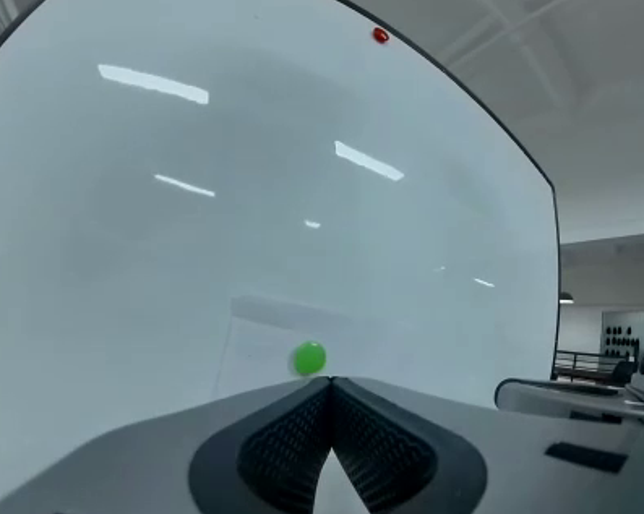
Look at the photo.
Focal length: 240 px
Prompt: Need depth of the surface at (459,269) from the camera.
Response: ~31 centimeters

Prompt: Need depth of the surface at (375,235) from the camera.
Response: ~26 centimeters

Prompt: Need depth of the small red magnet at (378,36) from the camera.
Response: ~30 centimeters

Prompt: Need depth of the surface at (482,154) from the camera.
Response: ~38 centimeters

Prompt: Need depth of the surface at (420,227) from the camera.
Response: ~29 centimeters

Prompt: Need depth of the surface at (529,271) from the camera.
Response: ~42 centimeters

